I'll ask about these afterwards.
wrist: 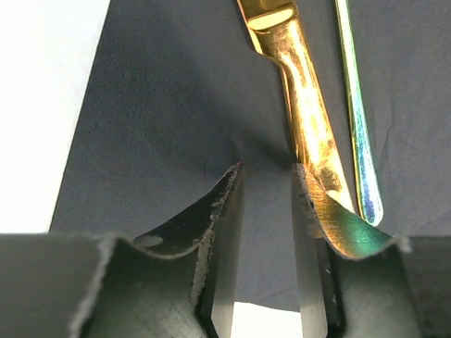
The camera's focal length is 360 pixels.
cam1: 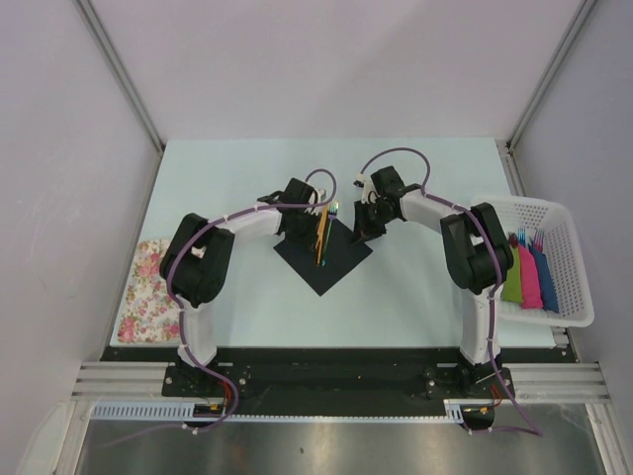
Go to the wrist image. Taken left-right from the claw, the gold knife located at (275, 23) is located 4 mm right.
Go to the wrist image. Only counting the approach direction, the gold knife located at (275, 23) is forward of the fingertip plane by 28 mm.
